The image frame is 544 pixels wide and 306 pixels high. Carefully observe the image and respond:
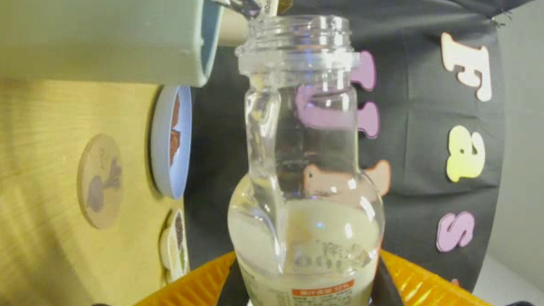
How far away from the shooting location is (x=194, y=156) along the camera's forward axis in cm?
84.0

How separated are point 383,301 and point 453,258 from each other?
131.2cm

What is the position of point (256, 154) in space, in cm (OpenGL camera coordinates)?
(-0.5, -0.1, -10.2)

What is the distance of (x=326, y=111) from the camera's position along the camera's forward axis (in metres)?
0.09

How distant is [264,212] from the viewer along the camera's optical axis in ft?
0.33

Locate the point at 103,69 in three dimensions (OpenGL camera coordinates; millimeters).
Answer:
(-55, 29, -81)

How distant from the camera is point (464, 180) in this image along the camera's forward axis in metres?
1.09

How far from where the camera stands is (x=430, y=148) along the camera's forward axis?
1.03 meters

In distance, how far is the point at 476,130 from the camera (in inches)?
43.51

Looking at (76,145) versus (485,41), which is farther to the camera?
(485,41)

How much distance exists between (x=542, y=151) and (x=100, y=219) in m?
1.63

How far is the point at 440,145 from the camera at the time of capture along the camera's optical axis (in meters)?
1.04

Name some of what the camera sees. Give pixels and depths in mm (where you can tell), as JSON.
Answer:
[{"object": "pale blue-green cup", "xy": [91, 5], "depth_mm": 61}, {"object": "blue-rimmed coaster", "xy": [170, 142]}, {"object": "round wooden coaster", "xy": [100, 179], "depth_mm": 231}, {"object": "clear uncapped bottle", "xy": [305, 188]}]

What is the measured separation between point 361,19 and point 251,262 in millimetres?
1132

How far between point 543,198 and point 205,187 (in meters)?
1.49

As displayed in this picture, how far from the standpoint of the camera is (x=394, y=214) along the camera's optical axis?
38.67 inches

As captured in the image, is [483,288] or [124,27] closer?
[124,27]

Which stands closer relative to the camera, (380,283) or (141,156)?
(380,283)
